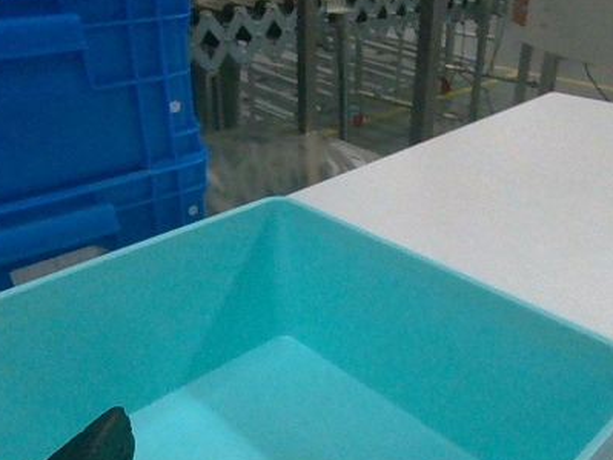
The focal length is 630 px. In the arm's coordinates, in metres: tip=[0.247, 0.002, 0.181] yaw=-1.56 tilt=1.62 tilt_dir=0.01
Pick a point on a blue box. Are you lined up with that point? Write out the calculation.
Blue box: pixel (340, 416)
Spot straight below the gripper: below the picture
Offset right in the picture ≈ -0.013 m
Offset up in the picture ≈ 0.200 m
Picture right, in the arm's axes = (cos(yaw), sin(yaw)) = (cos(-1.56), sin(-1.56)) = (0.011, -1.000)
Picture up, in the arm's axes = (-sin(yaw), cos(yaw)) = (1.000, 0.011)
Move = offset right × picture right + offset up × picture up = -0.013 × (0.011, -1.000) + 0.200 × (1.000, 0.011) = (0.200, 0.015) m
Target = tip + move = (0.247, 0.002) + (0.200, 0.015) = (0.447, 0.017) m
Distance to move = √(0.200² + 0.015²) = 0.201 m
Lined up (within 0.02 m)? 0.201 ≥ 0.02, so no
